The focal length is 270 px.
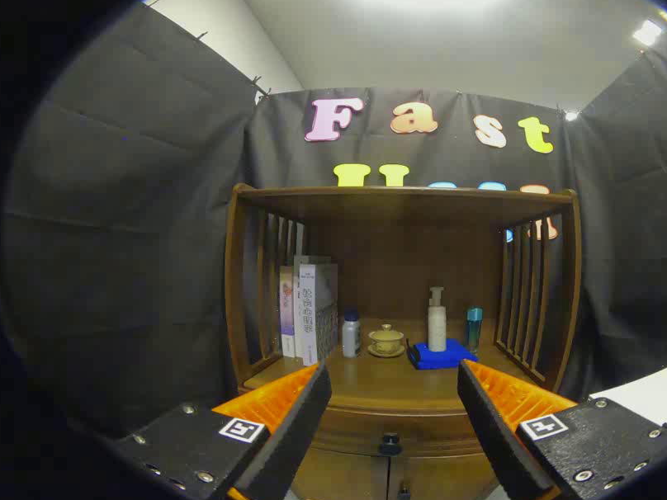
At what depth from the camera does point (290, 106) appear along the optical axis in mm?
1465

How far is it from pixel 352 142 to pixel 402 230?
0.892 meters

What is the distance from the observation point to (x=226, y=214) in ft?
3.482

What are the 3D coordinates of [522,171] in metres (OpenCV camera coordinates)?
(0.924, -0.470, 1.064)

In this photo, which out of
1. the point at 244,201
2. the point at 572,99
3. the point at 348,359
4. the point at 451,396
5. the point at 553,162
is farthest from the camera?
the point at 572,99

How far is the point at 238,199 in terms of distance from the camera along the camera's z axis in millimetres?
411

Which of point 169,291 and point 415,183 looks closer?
point 169,291

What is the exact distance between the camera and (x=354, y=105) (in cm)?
139.2

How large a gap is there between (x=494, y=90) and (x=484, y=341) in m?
2.479

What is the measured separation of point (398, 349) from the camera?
0.546 meters

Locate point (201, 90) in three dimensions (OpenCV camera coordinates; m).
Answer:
(-0.708, -0.868, 0.978)

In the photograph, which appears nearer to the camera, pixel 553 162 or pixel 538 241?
pixel 538 241

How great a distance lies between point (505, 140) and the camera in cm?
112.3

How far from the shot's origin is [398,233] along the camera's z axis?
2.251ft

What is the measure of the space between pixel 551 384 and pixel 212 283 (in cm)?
102.0

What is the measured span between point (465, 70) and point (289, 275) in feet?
8.129

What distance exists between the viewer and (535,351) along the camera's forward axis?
0.348m

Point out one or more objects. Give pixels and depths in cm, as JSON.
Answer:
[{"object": "countertop", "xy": [384, 384], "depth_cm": 38.5}, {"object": "brown wooden cabinet", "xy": [400, 289], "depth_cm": 67.1}, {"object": "teal bottle", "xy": [474, 327], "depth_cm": 52.0}, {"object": "pump bottle", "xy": [437, 322], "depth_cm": 55.4}, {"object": "small white bottle", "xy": [351, 333], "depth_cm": 55.8}, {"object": "dark round knob", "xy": [390, 442], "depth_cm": 28.2}]
